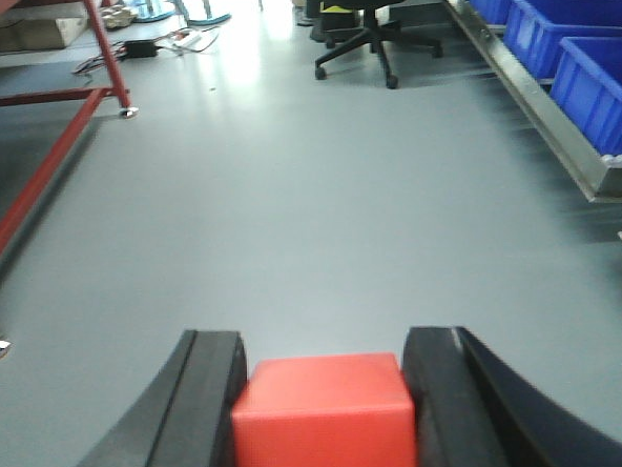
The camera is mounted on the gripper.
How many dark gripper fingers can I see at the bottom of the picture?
Two fingers
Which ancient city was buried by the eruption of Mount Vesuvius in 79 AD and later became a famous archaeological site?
Pompeii was buried by that eruption.
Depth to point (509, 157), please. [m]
Its depth is about 1.85 m.
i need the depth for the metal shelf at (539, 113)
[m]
It's 1.49 m away.
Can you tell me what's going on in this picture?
A gripper with two black fingers holds a red object above a smooth grey floor, with a red metal frame on the left, blue bins on the right and a wheeled chair in the background.
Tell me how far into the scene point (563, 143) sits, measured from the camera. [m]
Its depth is about 1.37 m.
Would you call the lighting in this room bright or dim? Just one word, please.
Bright
